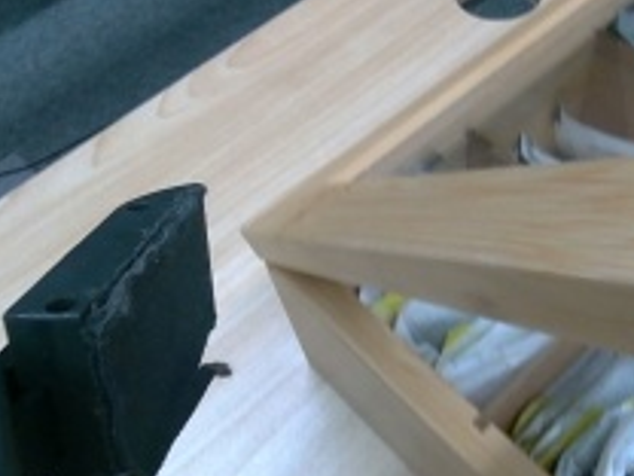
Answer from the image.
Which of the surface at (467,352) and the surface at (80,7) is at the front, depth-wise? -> surface at (467,352)
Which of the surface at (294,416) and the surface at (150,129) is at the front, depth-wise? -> surface at (294,416)
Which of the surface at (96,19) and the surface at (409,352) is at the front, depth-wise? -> surface at (409,352)
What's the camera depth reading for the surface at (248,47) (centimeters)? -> 38.0
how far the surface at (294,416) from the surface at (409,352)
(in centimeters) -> 8.9
